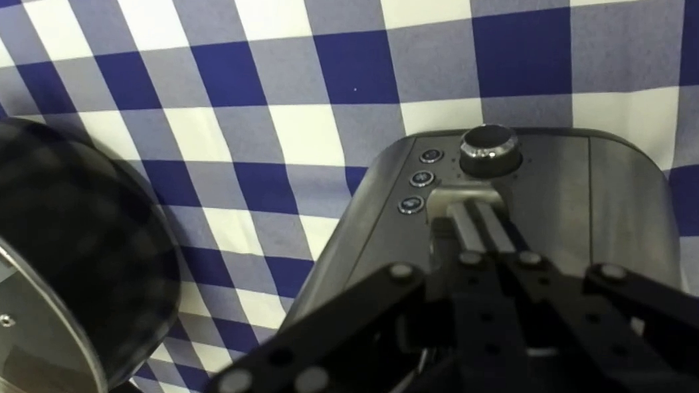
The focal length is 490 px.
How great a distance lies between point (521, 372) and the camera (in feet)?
0.267

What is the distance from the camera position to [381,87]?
269 mm

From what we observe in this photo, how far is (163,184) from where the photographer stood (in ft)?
1.277

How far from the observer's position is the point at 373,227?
0.201m

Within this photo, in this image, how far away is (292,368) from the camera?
0.295 feet

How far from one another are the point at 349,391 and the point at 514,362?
0.034 meters

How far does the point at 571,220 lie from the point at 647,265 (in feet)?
0.094

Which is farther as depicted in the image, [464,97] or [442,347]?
[464,97]

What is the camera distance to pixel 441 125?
0.265m

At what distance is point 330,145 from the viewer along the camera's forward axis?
30.3 cm

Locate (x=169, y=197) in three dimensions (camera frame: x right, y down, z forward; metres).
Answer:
(-0.142, 0.001, 0.396)

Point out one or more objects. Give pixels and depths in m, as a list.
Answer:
- lever (443, 197): 0.174 m

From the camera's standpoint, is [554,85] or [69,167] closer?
[554,85]

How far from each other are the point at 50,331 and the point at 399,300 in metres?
0.347

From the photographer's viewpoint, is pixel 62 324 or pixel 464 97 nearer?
pixel 464 97

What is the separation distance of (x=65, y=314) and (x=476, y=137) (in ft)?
0.900

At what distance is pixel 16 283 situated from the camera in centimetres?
33.3

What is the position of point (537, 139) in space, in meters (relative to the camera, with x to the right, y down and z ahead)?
(0.086, -0.026, 0.217)
